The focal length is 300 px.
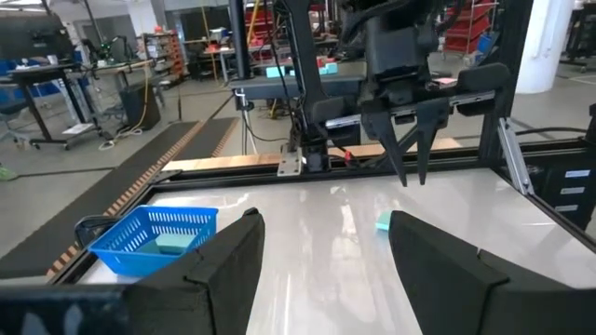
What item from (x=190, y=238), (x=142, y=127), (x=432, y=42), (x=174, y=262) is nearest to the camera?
(x=174, y=262)

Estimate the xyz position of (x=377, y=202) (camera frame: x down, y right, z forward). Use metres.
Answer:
(0.058, 0.140, 0.549)

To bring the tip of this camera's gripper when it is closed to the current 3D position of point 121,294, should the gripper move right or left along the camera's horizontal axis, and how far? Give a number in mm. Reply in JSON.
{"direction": "left", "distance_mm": 31}

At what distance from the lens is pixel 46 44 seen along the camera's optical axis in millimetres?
3286

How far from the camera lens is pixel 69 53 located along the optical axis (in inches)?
135.08

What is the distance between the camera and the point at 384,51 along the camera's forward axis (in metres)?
0.265

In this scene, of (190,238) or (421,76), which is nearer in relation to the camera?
(421,76)

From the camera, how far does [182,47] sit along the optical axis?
4.640m

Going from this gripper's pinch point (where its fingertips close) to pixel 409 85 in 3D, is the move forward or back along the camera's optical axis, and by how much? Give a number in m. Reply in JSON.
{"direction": "forward", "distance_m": 0.192}

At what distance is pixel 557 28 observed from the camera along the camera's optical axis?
3222 mm

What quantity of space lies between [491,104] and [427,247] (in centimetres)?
29.4

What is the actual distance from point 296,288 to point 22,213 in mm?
2876

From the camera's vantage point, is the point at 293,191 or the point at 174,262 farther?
the point at 293,191

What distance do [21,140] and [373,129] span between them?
488.7cm

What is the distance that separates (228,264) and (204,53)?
5.241m

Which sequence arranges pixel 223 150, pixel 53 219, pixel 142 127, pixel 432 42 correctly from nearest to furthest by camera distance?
pixel 432 42 < pixel 53 219 < pixel 223 150 < pixel 142 127

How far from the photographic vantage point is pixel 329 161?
65.9 centimetres

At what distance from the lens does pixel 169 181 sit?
686mm

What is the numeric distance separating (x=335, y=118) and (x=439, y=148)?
18.08 inches

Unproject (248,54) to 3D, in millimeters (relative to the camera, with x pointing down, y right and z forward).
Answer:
(-393, -178, 1019)

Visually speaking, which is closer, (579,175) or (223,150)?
(579,175)

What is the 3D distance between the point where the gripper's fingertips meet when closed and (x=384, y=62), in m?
0.205

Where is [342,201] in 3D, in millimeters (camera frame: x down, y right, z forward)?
(58, 78, 565)

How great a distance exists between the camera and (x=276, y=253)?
457mm

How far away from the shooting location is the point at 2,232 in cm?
210.2

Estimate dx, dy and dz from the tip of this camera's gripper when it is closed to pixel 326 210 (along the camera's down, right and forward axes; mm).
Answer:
(53, 36, 432)

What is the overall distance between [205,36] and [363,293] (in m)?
5.084
